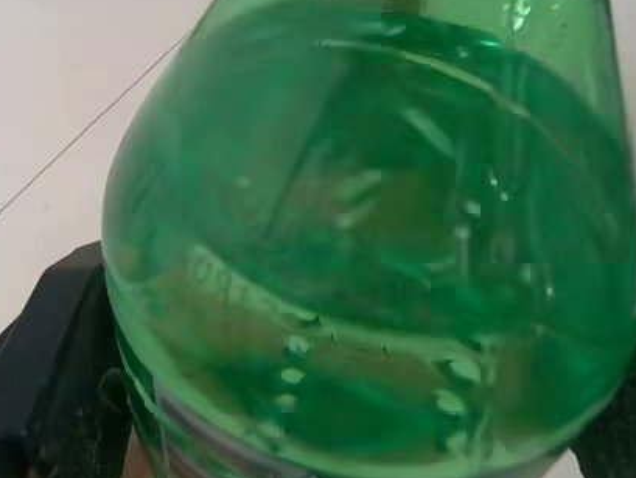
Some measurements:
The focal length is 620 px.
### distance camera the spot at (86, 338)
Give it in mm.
68

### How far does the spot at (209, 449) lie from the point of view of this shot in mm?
62

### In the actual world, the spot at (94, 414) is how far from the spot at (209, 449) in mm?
15

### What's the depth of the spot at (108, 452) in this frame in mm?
72

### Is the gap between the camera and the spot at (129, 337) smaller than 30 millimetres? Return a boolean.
false

